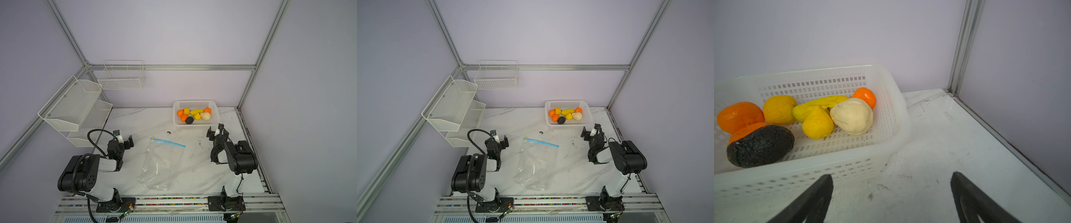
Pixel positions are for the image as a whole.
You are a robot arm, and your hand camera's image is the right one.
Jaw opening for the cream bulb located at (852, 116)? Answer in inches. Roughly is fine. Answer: Roughly 3 in.
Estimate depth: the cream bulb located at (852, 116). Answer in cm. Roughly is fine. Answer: Roughly 22 cm.
